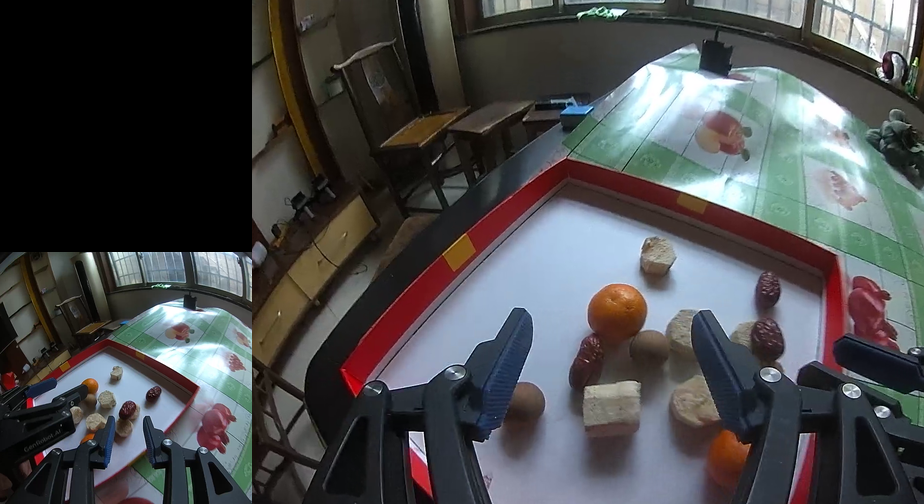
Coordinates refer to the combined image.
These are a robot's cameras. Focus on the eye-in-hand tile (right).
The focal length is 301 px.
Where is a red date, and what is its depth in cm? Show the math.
Pixel: (587, 360)
Opposite edges: (574, 357), (602, 369)
Apparent size = √((602 - 574)² + (369 - 357)²) = 30 px
Physical size ≈ 1.6 cm
Distance = focal length · physical size / apparent size = 301 · 1.6 / 30 = 16.1 cm
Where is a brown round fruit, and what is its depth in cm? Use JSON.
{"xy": [649, 344], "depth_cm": 15.5}
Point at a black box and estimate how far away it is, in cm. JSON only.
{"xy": [715, 56], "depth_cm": 44.3}
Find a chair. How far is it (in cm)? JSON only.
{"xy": [430, 130], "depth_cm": 114.8}
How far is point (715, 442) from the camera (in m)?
0.115
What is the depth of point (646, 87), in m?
0.392
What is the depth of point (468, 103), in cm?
168.6
